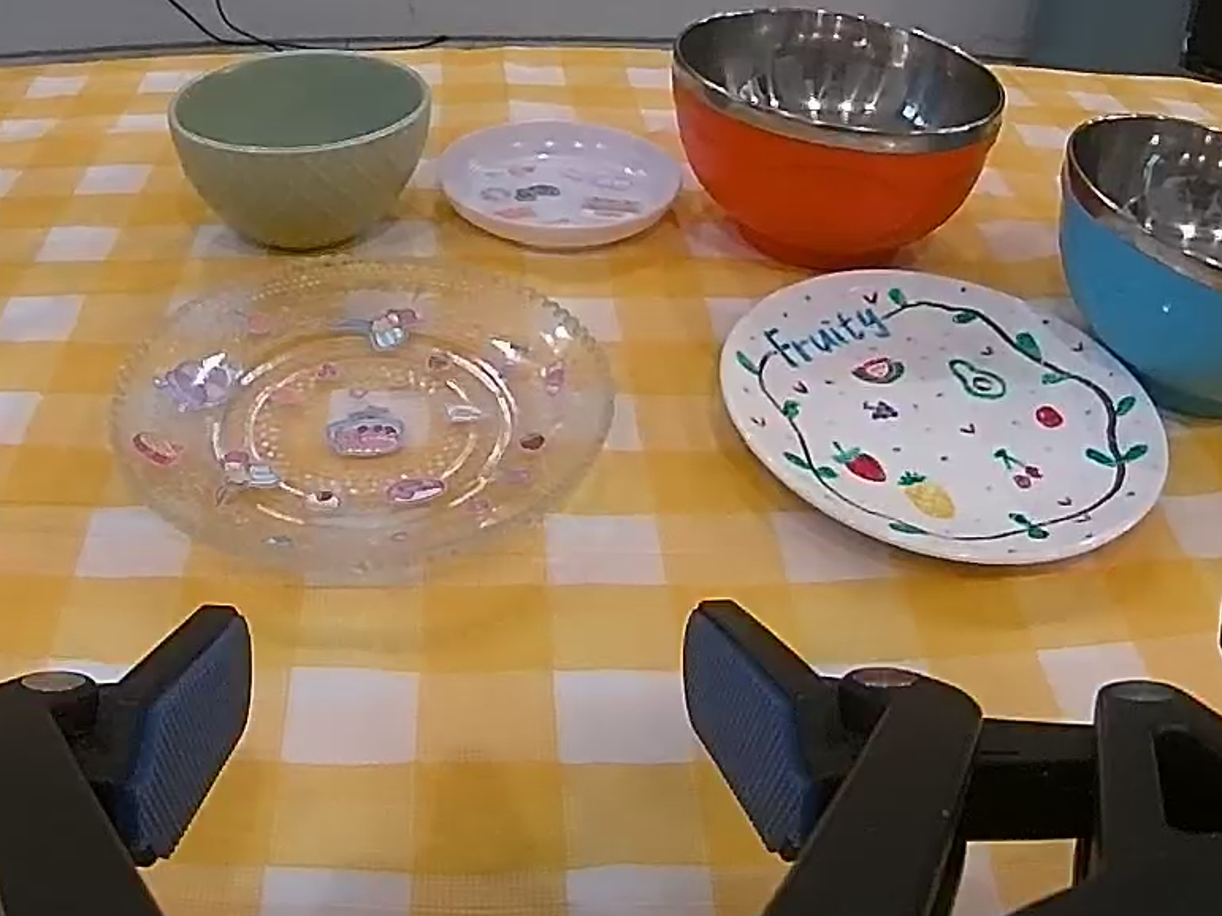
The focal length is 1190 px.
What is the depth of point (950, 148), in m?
0.362
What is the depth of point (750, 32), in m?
0.441
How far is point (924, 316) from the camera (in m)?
0.379
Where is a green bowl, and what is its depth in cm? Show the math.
Position in the image: (339, 164)
Endpoints: (176, 150), (422, 150)
Span in pixels = 422 - 176 = 246 px
Actual span ≈ 8.4 cm
Distance from the camera = focal length · actual span / span in pixels = 1190 · 8.4 / 246 = 40.6 cm
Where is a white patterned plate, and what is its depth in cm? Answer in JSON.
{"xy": [937, 414], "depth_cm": 33.6}
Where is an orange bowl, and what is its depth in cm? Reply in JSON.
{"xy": [840, 135], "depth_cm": 36.0}
